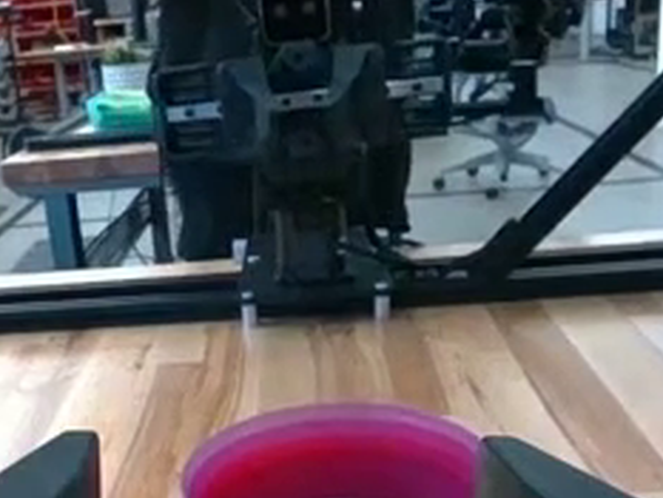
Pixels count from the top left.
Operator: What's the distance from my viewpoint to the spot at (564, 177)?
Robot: 74.9 centimeters
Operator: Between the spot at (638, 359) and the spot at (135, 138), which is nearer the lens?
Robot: the spot at (638, 359)
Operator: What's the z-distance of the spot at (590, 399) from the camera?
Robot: 58.5 centimeters
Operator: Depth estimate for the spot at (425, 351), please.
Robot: 67.1 centimeters
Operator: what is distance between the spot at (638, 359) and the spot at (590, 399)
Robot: 7.5 centimeters
